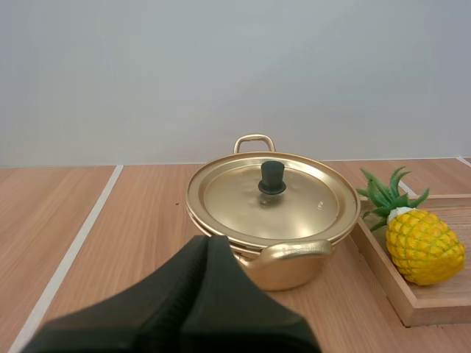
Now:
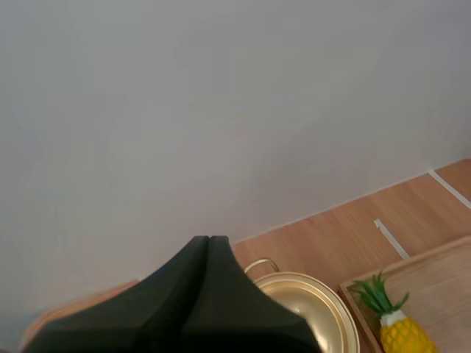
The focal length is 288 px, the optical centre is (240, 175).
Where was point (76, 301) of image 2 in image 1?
[44, 168]
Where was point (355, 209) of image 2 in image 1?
[370, 166]
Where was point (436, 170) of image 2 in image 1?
[465, 158]
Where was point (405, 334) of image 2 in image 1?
[419, 218]
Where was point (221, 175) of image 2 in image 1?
[243, 42]
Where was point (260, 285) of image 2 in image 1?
[252, 156]
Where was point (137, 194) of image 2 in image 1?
[156, 27]
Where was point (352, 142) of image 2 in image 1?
[382, 62]
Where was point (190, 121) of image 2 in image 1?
out of view
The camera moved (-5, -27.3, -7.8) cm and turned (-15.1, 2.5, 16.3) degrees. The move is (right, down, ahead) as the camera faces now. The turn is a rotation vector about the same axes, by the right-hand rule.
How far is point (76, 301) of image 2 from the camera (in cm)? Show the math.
Same point in image 1: (44, 168)
Lens distortion: small
Without the rotation = (44, 168) rotated by (15.1, -2.5, -16.3) degrees = (17, 151)
Shift in y = 151 - 301 = -150 px
Pixels from centre = 151 - 175 = -24 px
Depth = (focal length * move down - pixels from centre * move ahead) / shift = (288 * (-27.3) - (-24) * (-7.8)) / (-150) = (-7862.4 - 187.2) / (-150) = -8049.6 / (-150) = 53.7 cm
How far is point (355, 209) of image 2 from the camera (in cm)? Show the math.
Same point in image 1: (370, 166)
Lens distortion: small
Without the rotation = (370, 166) rotated by (15.1, -2.5, -16.3) degrees = (344, 53)
Shift in y = 53 - 209 = -156 px
Pixels from centre = 53 - 175 = -122 px
Depth = (focal length * move down - pixels from centre * move ahead) / shift = (288 * (-27.3) - (-122) * (-7.8)) / (-156) = (-7862.4 - 951.6) / (-156) = -8814 / (-156) = 56.5 cm
